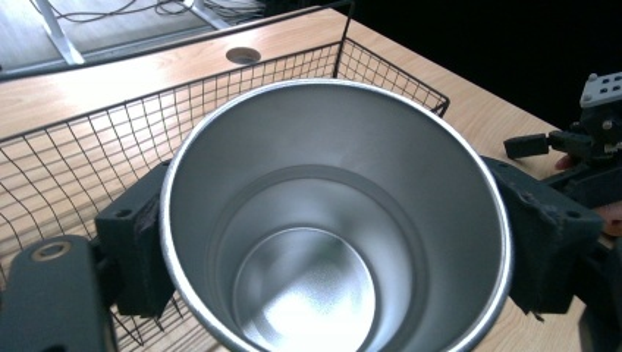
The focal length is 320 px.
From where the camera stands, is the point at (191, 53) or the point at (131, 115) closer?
point at (131, 115)
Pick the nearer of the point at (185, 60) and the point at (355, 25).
point at (185, 60)
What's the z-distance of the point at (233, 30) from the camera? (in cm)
25.1
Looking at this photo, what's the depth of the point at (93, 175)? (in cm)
28.8
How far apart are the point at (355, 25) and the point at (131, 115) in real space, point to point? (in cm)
40.8
